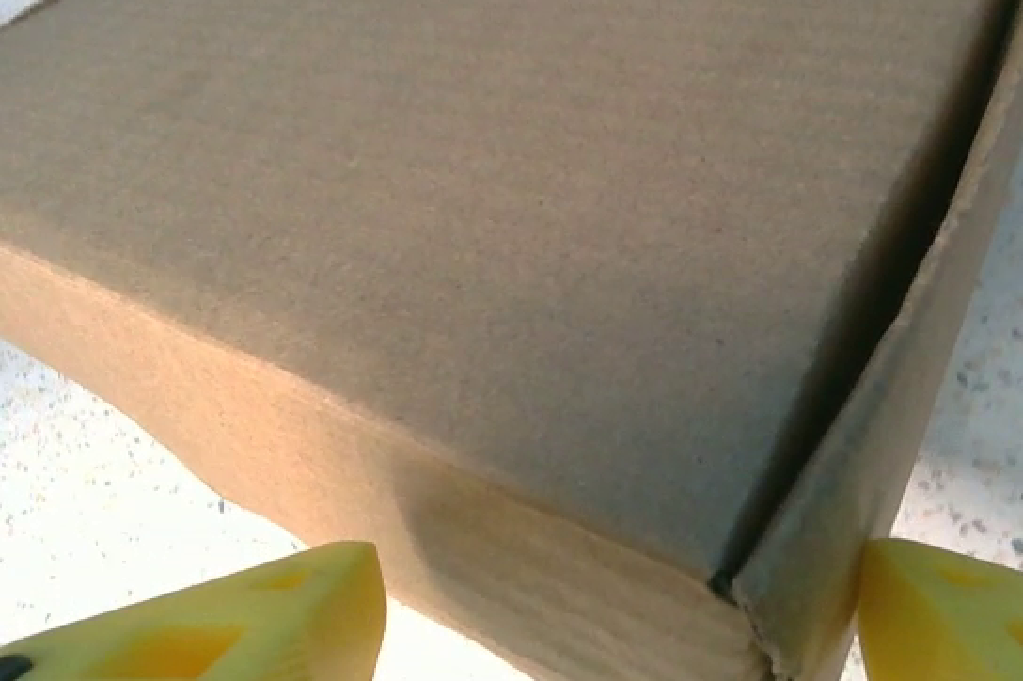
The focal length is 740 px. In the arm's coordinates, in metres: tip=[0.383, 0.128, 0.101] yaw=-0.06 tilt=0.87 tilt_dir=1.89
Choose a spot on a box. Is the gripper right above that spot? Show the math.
Box: at (519, 222)
Going straight down, the gripper lands at: (615, 578)
Error right in the picture ≈ -0.009 m
Error up in the picture ≈ 0.048 m
Picture right, in the arm's axes = (cos(yaw), sin(yaw)) = (cos(-0.06), sin(-0.06)) = (0.998, -0.060)
Picture up, in the arm's axes = (-sin(yaw), cos(yaw)) = (0.060, 0.998)
Move = error right × picture right + error up × picture up = -0.009 × (0.998, -0.060) + 0.048 × (0.060, 0.998) = (-0.006, 0.048) m
New position = tip + move = (0.383, 0.128) + (-0.006, 0.048) = (0.377, 0.176) m
Length of the move = √((-0.006)² + 0.048²) = 0.048 m
Lined up (within 0.02 m)? 0.048 ≥ 0.02, so no
